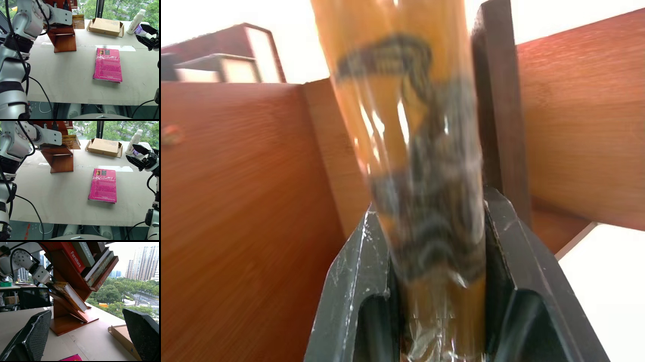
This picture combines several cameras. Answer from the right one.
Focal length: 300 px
The point at <434, 346> lies at roughly 6.5 cm from the camera.
A straight line from the point at <380, 262> to the point at <451, 315> would be 1.8 cm long.
The camera is separated from the point at <329, 298> by 6.2 cm.
A string stretched from the point at <434, 346> to the point at <362, 253> would measure 2.6 cm.
